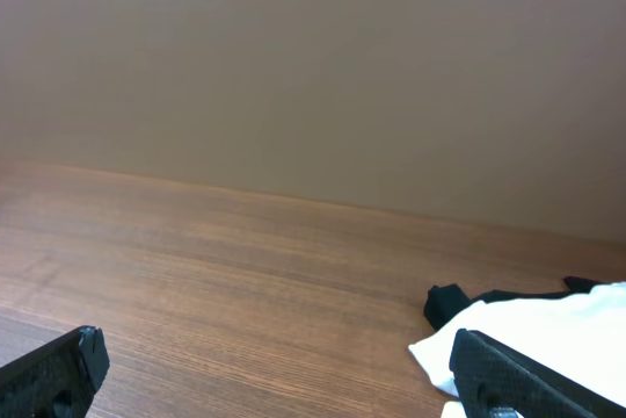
**Relative to my fingertips, how far to the side is the cloth near [582, 332]? Tell me briefly.**
Around 11.1 in to the right.

**Advance the TCP 3.2 in along its approach direction: would it remain short of the cloth near [582, 332]?**
Yes

